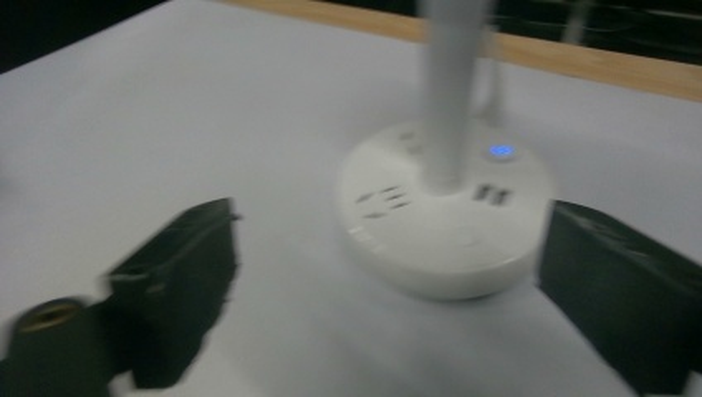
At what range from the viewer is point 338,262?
0.202 m

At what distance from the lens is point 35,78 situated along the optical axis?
0.395m

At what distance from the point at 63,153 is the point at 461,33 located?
12.94 inches

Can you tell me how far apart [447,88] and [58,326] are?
137 millimetres

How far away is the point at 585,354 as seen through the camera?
0.158m

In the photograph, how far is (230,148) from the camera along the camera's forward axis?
0.280 m

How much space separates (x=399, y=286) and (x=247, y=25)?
39.1 cm

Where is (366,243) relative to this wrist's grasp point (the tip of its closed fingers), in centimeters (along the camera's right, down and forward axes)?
(-0.1, 1.3, 6.0)

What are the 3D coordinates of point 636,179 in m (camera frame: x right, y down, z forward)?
(0.179, -0.012, 0.222)

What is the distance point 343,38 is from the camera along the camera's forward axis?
384 mm

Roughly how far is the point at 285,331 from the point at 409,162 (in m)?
0.112

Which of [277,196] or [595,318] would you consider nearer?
[595,318]

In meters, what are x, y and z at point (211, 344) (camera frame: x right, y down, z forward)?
(-0.069, 0.073, 0.178)

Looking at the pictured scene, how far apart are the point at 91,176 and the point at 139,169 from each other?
0.038m

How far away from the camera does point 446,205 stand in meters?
0.181

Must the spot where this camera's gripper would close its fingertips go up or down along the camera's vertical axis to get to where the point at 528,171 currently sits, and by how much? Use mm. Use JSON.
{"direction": "up", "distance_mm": 23}

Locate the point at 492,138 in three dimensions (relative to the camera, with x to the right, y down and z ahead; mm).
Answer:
(85, -37, 213)

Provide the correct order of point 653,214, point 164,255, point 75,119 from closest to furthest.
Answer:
point 164,255 < point 653,214 < point 75,119

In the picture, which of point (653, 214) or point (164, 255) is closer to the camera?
point (164, 255)

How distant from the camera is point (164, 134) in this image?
0.987 ft

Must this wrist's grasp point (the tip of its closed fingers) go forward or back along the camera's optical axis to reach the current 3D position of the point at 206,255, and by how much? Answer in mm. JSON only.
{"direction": "back", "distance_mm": 37}

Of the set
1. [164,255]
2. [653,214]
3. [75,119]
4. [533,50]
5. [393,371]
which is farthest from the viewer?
[533,50]

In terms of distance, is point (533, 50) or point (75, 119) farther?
point (533, 50)

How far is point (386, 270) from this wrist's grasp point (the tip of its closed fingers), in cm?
6.4

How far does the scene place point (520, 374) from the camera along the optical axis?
0.510ft

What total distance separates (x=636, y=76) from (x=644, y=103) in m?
0.075

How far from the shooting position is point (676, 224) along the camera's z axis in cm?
19.8
